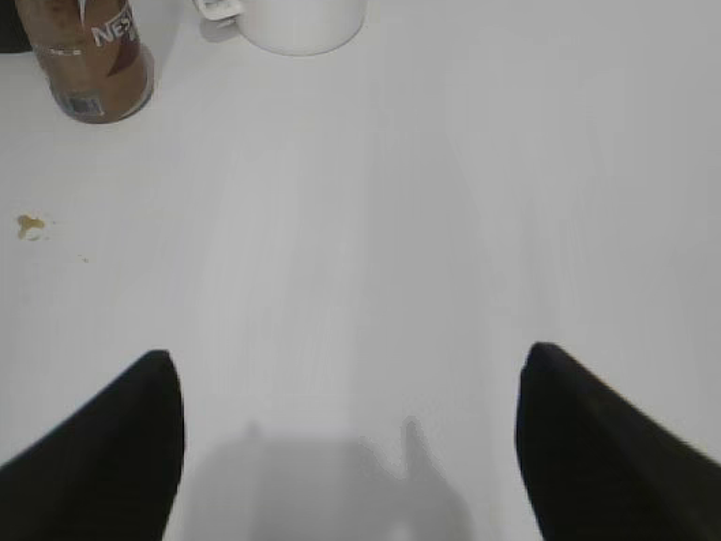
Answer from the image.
the spot at pixel column 285, row 66 range from camera - 413 mm.
depth to the spot at pixel column 248, row 331 - 304 mm.
the spot at pixel column 563, row 49 camera distance - 426 mm.
deeper of the spot at pixel column 241, row 462 and the spot at pixel column 299, row 14 - The spot at pixel column 299, row 14.
